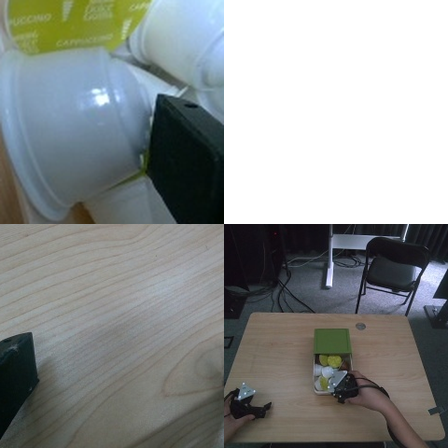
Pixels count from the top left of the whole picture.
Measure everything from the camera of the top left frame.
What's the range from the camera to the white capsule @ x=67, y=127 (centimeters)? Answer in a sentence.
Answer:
The depth of the white capsule @ x=67, y=127 is 9.7 centimeters.
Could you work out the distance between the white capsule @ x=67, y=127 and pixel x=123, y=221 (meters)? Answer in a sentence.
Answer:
The direct distance between the white capsule @ x=67, y=127 and pixel x=123, y=221 works out to 0.034 meters.
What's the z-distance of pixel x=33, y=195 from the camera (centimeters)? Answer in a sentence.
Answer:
From where the picture was taken, pixel x=33, y=195 is about 10.4 centimeters away.
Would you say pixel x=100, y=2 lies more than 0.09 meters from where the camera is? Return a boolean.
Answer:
true
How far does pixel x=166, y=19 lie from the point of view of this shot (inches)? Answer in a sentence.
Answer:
Pixel x=166, y=19 sits 5.3 inches from the camera.
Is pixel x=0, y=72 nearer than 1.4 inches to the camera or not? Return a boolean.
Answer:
false
